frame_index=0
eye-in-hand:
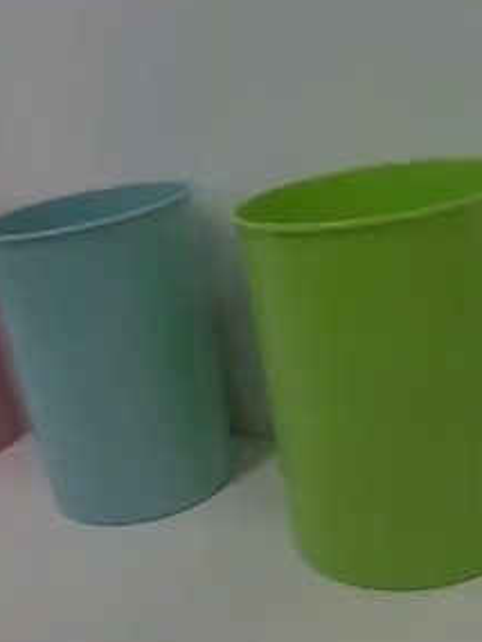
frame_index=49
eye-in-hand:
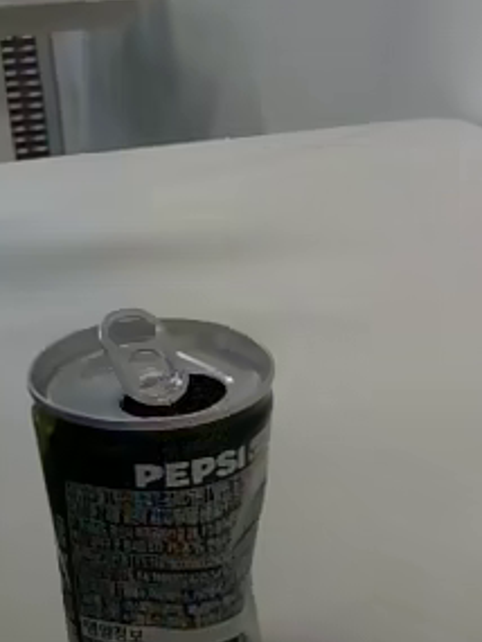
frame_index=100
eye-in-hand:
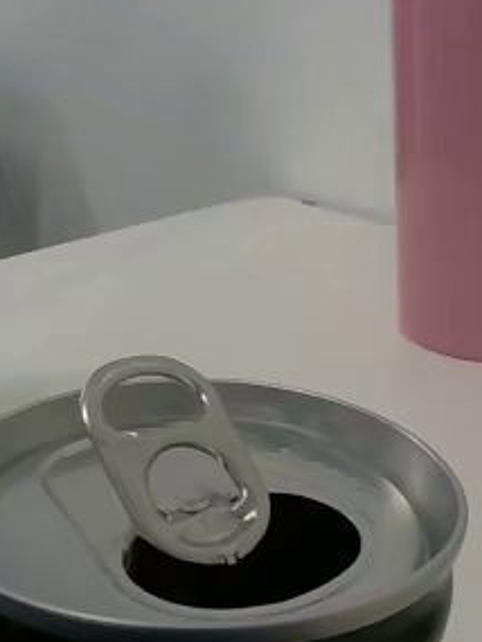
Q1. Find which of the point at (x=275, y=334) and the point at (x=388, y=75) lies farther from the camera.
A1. point at (x=388, y=75)

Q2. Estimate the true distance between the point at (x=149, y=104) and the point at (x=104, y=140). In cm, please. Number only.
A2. 18.4

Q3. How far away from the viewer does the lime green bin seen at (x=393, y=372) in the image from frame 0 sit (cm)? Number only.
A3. 47.2

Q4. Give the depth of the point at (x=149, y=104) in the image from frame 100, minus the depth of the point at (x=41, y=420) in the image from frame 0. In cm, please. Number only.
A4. 59.5

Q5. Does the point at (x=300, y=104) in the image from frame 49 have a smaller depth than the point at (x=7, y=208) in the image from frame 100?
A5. Yes.

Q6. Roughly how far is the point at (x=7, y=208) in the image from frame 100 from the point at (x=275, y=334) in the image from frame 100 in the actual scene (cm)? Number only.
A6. 146.2

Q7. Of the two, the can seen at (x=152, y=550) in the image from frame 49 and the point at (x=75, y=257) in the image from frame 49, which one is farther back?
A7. point at (x=75, y=257) in the image from frame 49

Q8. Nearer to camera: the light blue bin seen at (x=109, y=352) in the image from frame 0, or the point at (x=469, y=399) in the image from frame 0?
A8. point at (x=469, y=399) in the image from frame 0

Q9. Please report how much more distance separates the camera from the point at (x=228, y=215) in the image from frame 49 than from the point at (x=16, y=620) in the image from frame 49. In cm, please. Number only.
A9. 41.7

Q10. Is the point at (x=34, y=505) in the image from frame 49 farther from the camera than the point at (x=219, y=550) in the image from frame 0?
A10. No.

